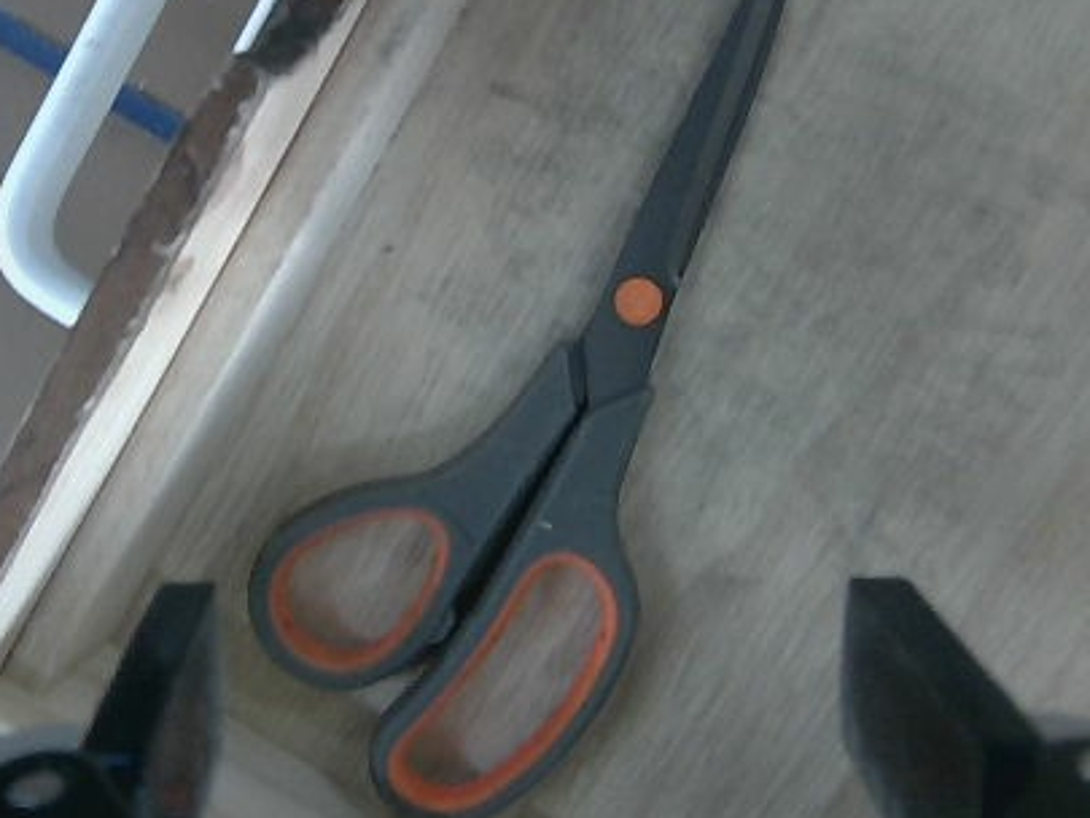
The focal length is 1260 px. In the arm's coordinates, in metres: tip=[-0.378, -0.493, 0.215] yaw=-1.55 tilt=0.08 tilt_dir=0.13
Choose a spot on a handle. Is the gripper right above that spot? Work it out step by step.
Handle: pixel (485, 725)
Where the gripper would land: (516, 435)
Gap right in the image ≈ -0.007 m
Gap up in the image ≈ -0.063 m
Image right, in the arm's axes = (cos(yaw), sin(yaw)) = (cos(-1.55), sin(-1.55)) = (0.021, -1.000)
Image up, in the arm's axes = (-sin(yaw), cos(yaw)) = (1.000, 0.021)
Move = gap right × image right + gap up × image up = -0.007 × (0.021, -1.000) + (-0.063) × (1.000, 0.021) = (-0.063, 0.006) m
Goal = tip + move = (-0.378, -0.493) + (-0.063, 0.006) = (-0.441, -0.487) m
Length of the move = √((-0.063)² + 0.006²) = 0.063 m
Lined up (within 0.02 m)? 0.063 ≥ 0.02, so no
